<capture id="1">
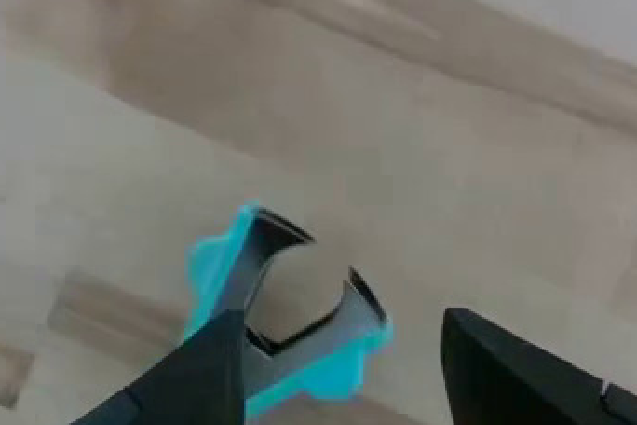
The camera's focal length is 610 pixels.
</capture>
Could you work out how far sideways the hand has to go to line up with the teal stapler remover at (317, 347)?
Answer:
left: 0.7 cm
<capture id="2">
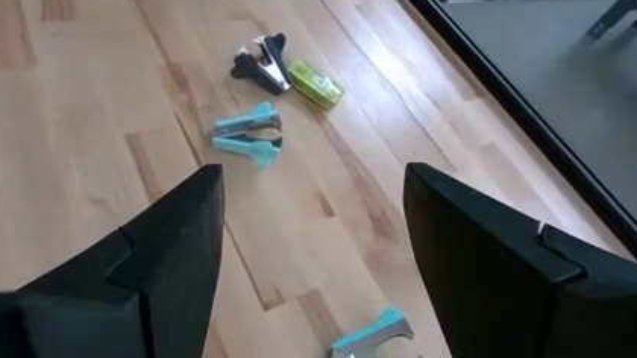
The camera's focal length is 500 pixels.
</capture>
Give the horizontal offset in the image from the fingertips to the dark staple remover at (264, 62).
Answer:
left: 2.5 cm
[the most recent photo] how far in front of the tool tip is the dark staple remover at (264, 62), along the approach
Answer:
about 33.4 cm
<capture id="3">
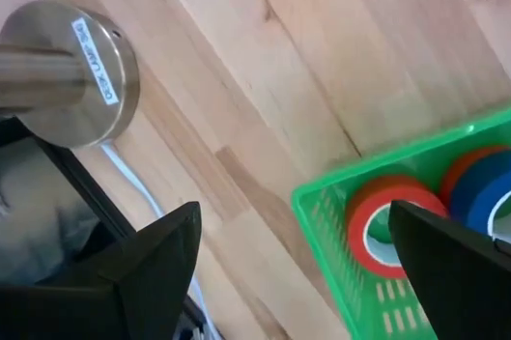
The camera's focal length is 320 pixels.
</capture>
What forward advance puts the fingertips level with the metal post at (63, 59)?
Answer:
about 11.2 cm
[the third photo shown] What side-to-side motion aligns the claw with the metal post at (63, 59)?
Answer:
left: 14.4 cm
